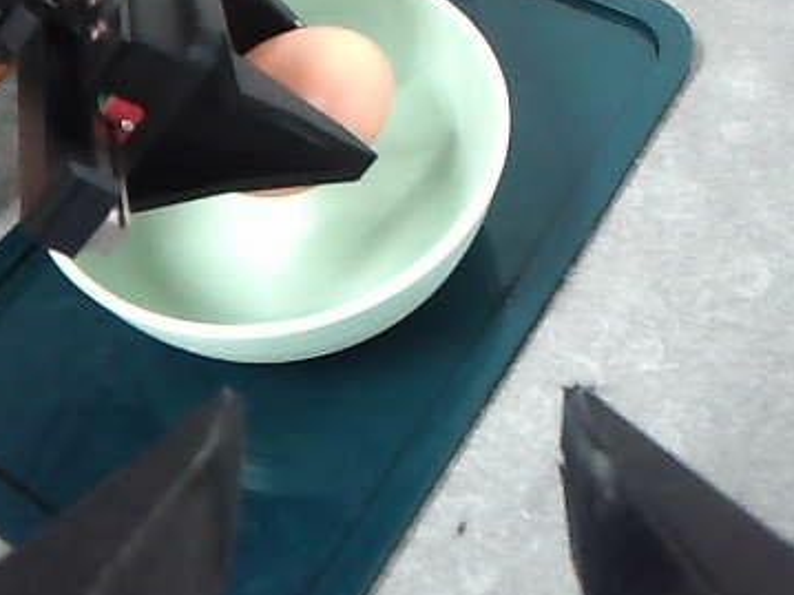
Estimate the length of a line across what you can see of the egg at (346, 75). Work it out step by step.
Actual size: about 3.7 cm
Edge pixels: (285, 33), (390, 106)
Size in the image = sqrt((390 - 285)^2 + (106 - 33)^2) = 128 px
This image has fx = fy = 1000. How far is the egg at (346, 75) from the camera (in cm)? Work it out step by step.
Distance = focal length * actual size / size in the image = 1000 * 3.7 / 128 = 28.9 cm
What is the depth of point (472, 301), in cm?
30.9
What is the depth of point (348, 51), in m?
0.280
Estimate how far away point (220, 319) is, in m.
0.300
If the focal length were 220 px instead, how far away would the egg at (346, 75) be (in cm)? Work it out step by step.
Distance = focal length * actual size / size in the image = 220 * 3.7 / 128 = 6.4 cm
